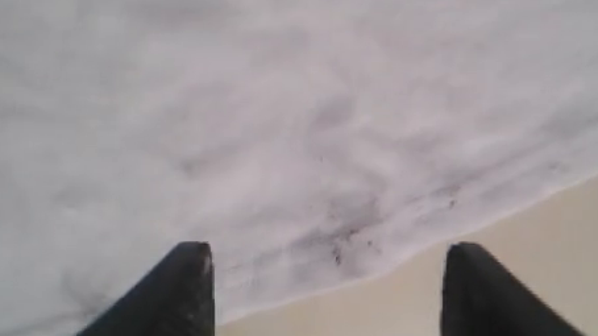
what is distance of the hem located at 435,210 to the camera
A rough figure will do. About 26 cm.
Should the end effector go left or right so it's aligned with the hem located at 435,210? Right.
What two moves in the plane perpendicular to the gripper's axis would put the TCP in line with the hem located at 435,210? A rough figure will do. Right 4 cm, then down 6 cm.
